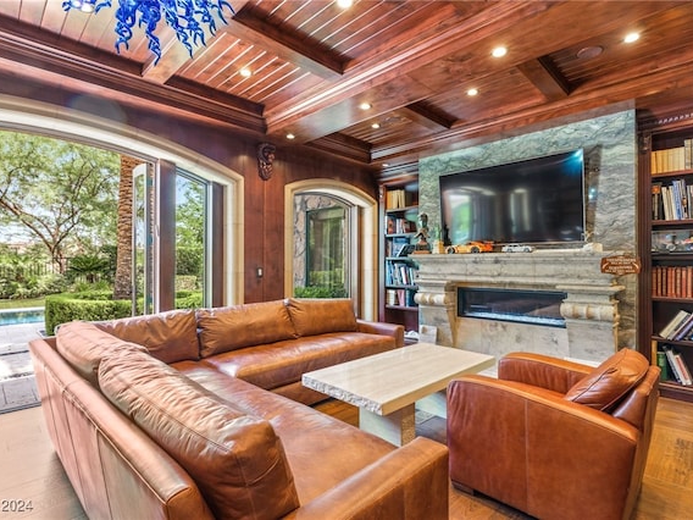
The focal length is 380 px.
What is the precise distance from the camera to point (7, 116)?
296 centimetres

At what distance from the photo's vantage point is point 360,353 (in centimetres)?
344

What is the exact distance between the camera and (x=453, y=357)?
2.71 meters

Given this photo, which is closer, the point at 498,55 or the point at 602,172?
the point at 498,55

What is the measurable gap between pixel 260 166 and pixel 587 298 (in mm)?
3667

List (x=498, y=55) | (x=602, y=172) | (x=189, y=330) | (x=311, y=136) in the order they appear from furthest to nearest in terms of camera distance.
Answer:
(x=311, y=136) > (x=602, y=172) > (x=189, y=330) > (x=498, y=55)

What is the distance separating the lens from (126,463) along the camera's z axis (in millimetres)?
974

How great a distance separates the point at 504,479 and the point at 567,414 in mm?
465

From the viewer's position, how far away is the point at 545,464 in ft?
5.28

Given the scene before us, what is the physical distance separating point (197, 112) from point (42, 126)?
4.03 feet

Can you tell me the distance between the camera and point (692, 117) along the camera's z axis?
3195mm

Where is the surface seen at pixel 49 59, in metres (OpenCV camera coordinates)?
(-2.11, -1.43, 2.73)

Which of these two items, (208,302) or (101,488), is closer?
(101,488)

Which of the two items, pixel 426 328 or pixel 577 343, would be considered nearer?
pixel 577 343

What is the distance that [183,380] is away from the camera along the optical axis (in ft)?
4.25

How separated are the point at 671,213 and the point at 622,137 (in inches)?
31.9

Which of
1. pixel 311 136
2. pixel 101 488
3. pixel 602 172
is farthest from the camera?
pixel 311 136

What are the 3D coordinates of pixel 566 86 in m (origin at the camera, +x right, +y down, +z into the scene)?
(1.91, -1.51, 3.23)

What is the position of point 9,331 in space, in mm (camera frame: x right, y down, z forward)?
(-4943, 1045, 5623)

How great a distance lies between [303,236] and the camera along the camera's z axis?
22.4ft

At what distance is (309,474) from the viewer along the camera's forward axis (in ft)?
4.41

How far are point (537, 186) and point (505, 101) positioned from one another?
0.92 metres

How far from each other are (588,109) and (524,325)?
2178mm
